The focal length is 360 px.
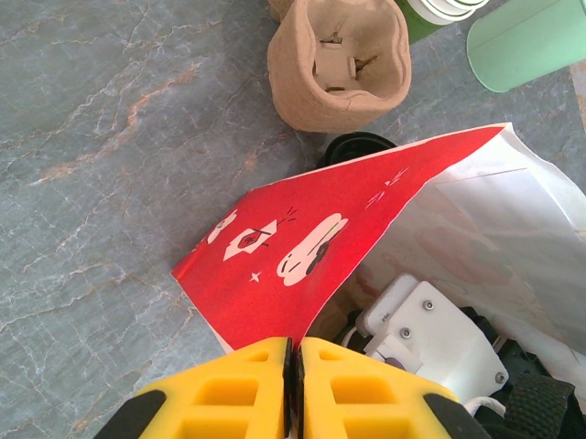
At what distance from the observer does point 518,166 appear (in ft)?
0.412

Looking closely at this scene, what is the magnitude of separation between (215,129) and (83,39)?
0.435 feet

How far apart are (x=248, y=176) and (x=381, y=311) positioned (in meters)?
0.210

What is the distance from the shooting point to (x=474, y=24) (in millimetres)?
483

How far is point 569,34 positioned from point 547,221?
375mm

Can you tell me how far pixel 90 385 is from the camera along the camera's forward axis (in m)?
0.299

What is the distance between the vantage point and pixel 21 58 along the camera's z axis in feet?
0.954

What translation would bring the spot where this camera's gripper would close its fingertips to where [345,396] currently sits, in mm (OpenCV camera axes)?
(10, 0, -23)

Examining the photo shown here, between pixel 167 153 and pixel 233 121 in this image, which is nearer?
pixel 167 153

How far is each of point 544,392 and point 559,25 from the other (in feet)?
1.313

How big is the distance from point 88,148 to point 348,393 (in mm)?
313

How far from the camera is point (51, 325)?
290 mm

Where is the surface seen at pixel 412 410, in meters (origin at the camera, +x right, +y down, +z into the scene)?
(0.020, 0.031, 0.058)

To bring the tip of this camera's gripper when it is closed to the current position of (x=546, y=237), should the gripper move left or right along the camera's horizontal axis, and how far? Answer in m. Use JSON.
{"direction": "right", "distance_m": 0.102}

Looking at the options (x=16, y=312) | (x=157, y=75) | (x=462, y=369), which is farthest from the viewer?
(x=157, y=75)

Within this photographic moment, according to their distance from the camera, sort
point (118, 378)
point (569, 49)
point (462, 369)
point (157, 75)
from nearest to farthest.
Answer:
point (462, 369) → point (118, 378) → point (157, 75) → point (569, 49)

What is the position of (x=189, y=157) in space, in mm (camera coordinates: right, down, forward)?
(-93, -59, 338)

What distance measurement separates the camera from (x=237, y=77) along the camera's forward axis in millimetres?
359

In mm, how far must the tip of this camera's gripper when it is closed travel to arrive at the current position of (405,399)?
38

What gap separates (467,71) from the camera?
48.1cm

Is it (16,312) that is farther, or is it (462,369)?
(16,312)

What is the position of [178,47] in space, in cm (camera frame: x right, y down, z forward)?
(-10.5, -16.4, 33.9)

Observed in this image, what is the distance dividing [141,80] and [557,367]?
1.233 feet

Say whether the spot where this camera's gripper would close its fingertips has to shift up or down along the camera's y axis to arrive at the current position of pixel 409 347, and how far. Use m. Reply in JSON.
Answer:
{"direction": "down", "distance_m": 0.031}

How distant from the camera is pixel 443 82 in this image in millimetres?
464

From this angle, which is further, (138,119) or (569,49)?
(569,49)

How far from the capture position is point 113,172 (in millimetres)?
313
